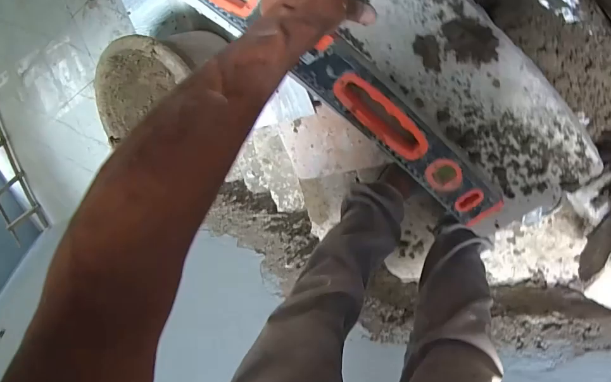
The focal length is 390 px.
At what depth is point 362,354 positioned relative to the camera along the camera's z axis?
853 millimetres

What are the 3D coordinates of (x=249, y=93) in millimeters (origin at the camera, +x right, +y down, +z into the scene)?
(-36, -60, 233)

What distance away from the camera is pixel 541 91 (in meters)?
0.348

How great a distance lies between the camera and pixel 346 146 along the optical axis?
72.6cm

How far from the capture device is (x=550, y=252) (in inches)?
30.21

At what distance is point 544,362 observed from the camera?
638 mm

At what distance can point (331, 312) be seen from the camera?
1.768 feet

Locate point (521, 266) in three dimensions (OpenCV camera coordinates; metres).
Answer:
(0.520, 0.172, 0.828)

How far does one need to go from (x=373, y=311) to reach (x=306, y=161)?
455 mm

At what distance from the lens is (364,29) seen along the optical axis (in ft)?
1.292

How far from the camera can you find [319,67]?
407 millimetres

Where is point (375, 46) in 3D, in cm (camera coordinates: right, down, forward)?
(6.6, -15.8, 39.8)

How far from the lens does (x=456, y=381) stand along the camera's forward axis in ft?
1.436

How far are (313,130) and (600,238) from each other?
0.559 m
